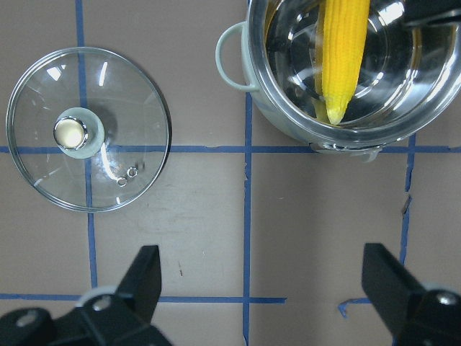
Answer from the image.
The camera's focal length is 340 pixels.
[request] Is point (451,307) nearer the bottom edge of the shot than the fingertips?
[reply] yes
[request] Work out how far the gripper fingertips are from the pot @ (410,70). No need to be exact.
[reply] 35 centimeters
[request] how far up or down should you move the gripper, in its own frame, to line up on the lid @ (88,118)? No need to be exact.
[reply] 5 centimeters up
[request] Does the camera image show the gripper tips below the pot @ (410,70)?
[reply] yes
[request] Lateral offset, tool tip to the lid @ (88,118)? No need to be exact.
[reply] 21 centimeters to the left
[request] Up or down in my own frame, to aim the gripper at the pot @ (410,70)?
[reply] up
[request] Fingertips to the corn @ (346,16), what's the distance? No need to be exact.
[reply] 33 centimeters
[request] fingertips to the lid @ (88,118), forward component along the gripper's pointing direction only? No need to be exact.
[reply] 29 centimeters
